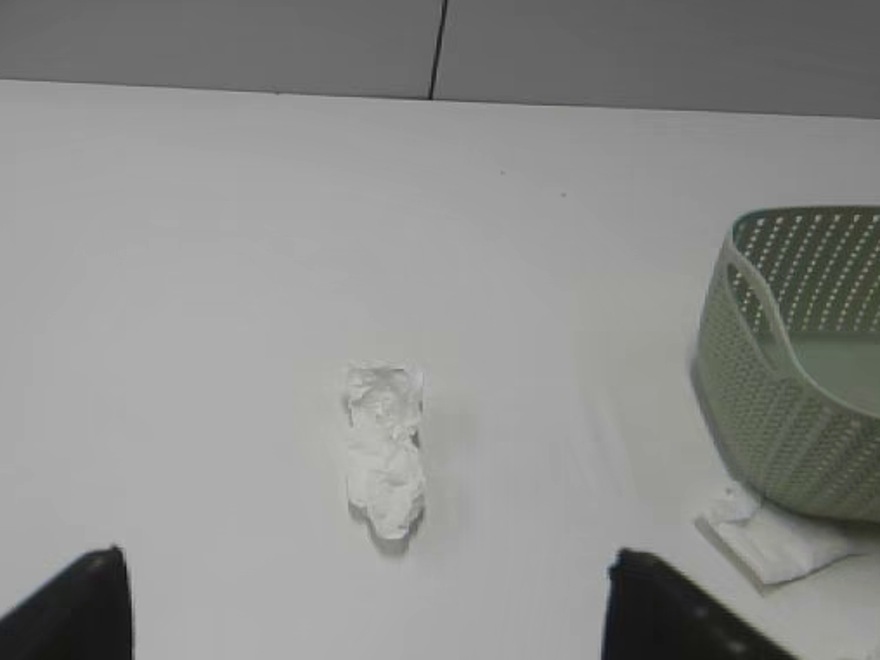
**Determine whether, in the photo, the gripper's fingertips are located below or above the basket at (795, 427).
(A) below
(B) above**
A

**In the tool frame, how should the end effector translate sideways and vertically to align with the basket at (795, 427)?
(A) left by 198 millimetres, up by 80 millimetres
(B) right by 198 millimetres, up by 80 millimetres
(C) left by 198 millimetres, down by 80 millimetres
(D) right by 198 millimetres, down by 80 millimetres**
D

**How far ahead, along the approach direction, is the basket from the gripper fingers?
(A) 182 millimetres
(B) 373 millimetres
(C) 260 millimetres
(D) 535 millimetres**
C

